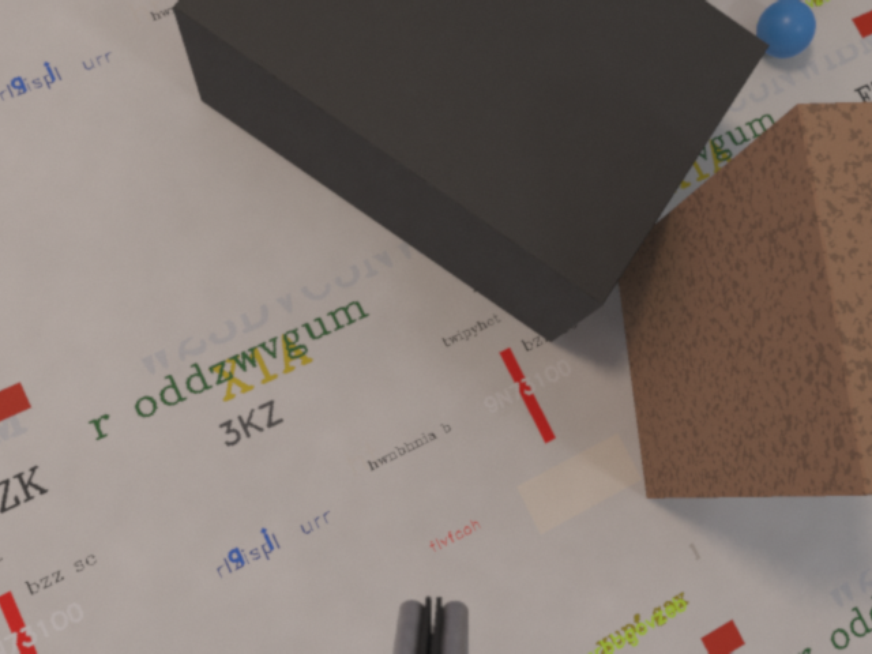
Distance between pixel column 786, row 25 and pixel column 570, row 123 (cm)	18.5
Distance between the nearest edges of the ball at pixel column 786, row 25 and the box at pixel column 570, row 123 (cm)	6.0
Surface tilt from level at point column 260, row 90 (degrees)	90
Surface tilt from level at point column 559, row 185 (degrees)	0
